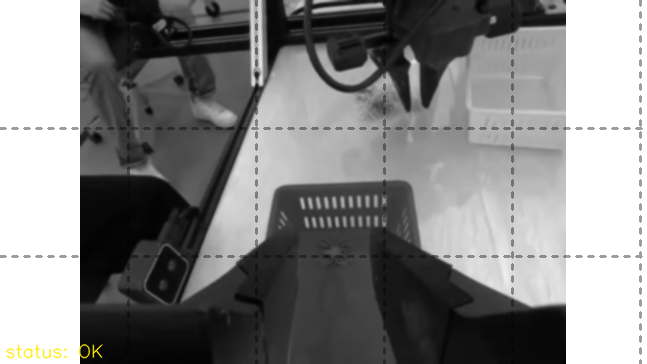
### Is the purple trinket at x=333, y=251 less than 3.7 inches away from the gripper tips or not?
no

